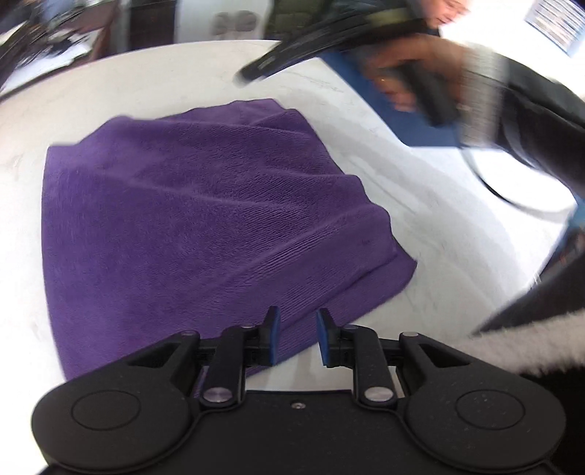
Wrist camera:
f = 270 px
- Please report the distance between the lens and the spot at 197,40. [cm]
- About 132.9 cm from the camera.
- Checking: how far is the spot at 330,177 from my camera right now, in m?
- 0.277 m.
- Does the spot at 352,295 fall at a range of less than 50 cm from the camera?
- Yes
